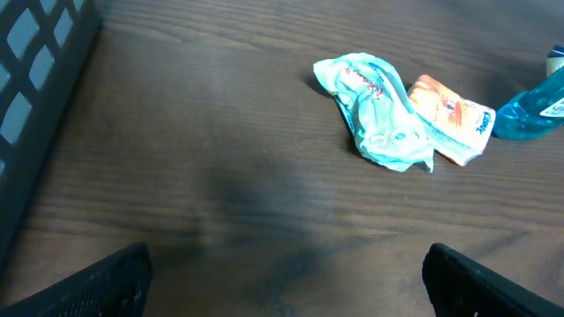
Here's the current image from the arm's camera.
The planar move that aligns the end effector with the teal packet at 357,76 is 2 in to the right and 1 in up.
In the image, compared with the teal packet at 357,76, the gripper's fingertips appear lower.
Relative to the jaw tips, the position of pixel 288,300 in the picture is lower.
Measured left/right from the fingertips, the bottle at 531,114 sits 8 in to the right.
